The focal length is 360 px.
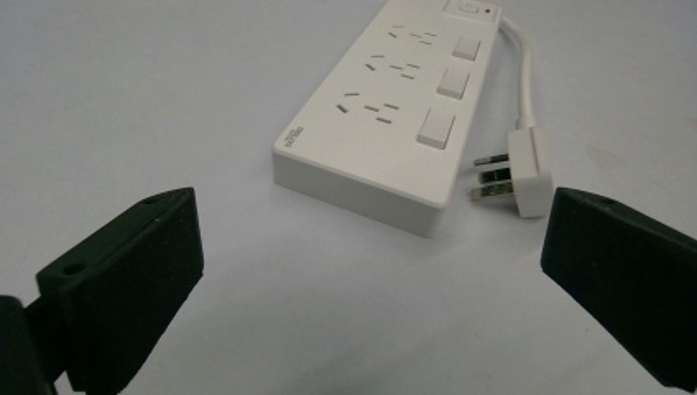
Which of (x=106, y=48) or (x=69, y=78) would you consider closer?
(x=69, y=78)

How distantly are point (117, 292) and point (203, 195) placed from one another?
126mm

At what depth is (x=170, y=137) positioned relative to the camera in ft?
0.677

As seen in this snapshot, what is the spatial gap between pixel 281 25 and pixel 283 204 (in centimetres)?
18.4

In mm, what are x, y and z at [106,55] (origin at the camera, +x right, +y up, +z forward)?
(-175, 103, 255)

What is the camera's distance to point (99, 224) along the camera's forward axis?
16.9 cm

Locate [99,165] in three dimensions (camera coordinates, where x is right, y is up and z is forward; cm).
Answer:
(-13.5, 1.8, 19.1)

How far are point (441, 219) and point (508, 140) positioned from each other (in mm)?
52

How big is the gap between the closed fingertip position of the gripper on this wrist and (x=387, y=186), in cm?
4.8

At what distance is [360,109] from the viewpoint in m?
0.190

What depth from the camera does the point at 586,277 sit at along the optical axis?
0.267 ft

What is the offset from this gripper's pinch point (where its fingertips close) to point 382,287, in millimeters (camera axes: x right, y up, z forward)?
(5, -37, 44)

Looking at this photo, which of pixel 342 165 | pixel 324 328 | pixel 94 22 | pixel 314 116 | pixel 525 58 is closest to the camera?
pixel 324 328

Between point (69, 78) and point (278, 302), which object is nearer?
point (278, 302)

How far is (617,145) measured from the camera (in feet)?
0.715

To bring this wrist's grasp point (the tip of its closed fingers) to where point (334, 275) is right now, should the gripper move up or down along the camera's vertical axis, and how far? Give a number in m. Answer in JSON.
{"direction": "down", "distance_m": 0.032}

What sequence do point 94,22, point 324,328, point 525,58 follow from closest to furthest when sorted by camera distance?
point 324,328 → point 525,58 → point 94,22

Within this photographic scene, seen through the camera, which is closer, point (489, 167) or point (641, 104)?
point (489, 167)

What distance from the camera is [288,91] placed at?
238mm

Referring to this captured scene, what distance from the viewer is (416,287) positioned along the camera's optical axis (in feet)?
0.512

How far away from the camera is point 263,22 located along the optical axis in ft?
0.965

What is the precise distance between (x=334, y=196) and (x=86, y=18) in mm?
271

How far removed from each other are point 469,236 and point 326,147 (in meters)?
0.082

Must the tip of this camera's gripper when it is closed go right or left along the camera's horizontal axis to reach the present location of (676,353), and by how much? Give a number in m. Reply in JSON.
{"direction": "right", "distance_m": 0.049}

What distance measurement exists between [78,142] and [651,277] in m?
0.254

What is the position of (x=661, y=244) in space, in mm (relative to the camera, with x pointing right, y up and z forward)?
(58, -9, 66)

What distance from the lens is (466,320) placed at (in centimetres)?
14.8
